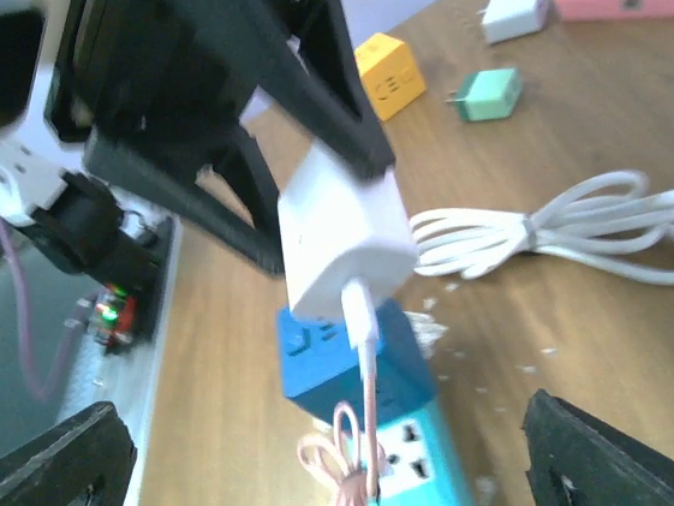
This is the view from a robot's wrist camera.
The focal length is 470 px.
<question>In terms of distance from the camera, does point x=436, y=171 exceed point x=15, y=70? Write 1 for yes and 0 for no.</question>
<answer>1</answer>
<question>Could you check if point x=275, y=47 is closer to the camera than 17 centimetres? Write 1 for yes and 0 for no.</question>
<answer>1</answer>
<question>Depth check: which is nearer the camera, point x=39, y=216 or point x=458, y=386? Tell me briefly.</question>
<answer>That's point x=458, y=386.</answer>
<question>Let me know the depth of point x=250, y=299. Tell me briefly.</question>
<answer>Looks like 43.6 centimetres.</answer>
<question>what depth is point x=506, y=158 at
Tell me briefly.</question>
<answer>38.1 centimetres.</answer>
<question>Length of the straight line joining point x=39, y=216 and point x=250, y=299? Tell me briefly.</question>
<answer>Estimated: 21.1 centimetres.</answer>
<question>Estimate how far point x=15, y=70 lies from point x=436, y=171 in the physical scene. Tell me briefly.</question>
<answer>That's roughly 33.9 centimetres.</answer>
